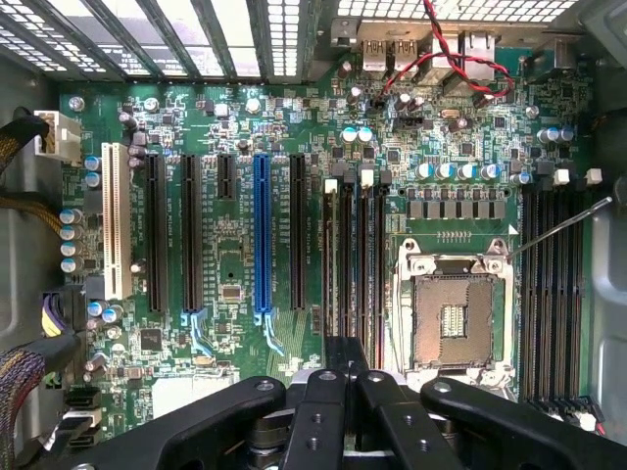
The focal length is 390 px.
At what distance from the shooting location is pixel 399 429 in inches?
3.21

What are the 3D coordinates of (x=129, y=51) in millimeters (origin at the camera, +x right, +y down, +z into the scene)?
(-89, -91, 185)

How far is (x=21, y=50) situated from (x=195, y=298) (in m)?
0.15

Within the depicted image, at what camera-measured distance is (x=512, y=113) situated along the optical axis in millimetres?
236

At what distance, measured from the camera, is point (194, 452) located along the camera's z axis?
84 millimetres

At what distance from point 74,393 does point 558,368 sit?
29.4 cm

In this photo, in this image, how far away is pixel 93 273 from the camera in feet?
0.73

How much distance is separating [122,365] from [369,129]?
20.1 cm

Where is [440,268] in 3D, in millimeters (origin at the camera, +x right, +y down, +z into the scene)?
(78, 18, 235)

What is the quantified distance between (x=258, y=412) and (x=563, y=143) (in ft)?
0.81

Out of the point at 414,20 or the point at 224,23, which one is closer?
the point at 224,23

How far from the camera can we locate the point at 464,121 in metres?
0.22

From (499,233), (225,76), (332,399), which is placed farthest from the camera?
(499,233)

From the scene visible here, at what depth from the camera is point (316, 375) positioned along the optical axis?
114 mm

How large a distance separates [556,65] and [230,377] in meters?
0.26

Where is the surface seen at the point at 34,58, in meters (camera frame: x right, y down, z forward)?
(-0.138, -0.090, 0.190)

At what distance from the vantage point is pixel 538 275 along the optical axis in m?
0.24

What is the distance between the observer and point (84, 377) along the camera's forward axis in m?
0.21

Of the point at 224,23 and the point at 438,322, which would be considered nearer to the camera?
the point at 224,23

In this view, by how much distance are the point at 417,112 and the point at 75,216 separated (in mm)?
208

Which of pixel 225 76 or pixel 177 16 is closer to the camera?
pixel 177 16

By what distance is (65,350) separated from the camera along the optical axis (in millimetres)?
165

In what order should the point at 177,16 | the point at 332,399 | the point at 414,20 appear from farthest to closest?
the point at 414,20
the point at 177,16
the point at 332,399
